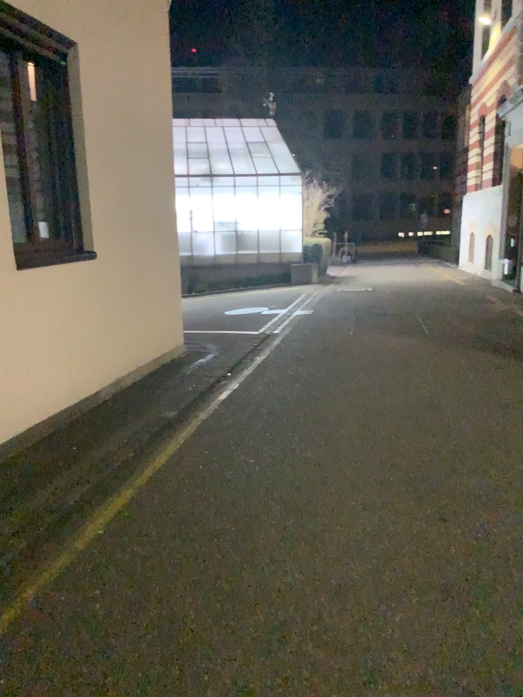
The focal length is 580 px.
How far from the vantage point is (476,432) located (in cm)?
422

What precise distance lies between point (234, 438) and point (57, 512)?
1.45 metres

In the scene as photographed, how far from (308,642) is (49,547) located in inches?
57.3

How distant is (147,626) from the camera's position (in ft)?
7.48

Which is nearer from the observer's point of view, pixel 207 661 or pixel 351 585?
pixel 207 661

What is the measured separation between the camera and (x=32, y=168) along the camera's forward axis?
15.1 feet

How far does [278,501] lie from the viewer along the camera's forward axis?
330 cm

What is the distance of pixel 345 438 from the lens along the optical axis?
167 inches

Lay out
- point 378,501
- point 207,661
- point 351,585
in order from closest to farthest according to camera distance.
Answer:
point 207,661
point 351,585
point 378,501

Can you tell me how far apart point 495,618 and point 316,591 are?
0.71 metres

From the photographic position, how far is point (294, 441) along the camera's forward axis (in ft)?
13.9

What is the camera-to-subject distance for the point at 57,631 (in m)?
2.27

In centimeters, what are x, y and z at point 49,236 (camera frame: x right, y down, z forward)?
(-174, -85, 475)

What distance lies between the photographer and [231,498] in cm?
336

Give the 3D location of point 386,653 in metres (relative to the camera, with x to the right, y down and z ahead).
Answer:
(0.45, 1.11, 2.06)

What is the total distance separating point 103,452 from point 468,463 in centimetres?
247

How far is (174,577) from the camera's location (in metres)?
2.60

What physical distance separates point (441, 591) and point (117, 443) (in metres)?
2.60

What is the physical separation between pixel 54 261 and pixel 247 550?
2.86 m

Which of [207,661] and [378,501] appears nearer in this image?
[207,661]

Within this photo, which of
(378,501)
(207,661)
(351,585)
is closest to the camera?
(207,661)

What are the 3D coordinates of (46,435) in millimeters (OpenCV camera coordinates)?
(-1595, 707, 4309)
